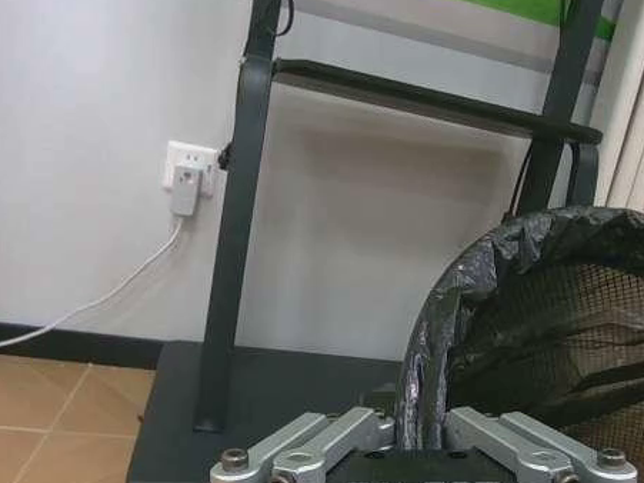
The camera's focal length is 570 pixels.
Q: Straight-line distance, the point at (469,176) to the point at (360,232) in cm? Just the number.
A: 23.9
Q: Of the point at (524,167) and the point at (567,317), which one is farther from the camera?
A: point at (524,167)
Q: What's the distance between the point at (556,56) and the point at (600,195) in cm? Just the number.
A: 28.4
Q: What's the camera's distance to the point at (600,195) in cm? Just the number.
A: 97.3
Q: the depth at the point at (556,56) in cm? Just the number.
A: 104.8
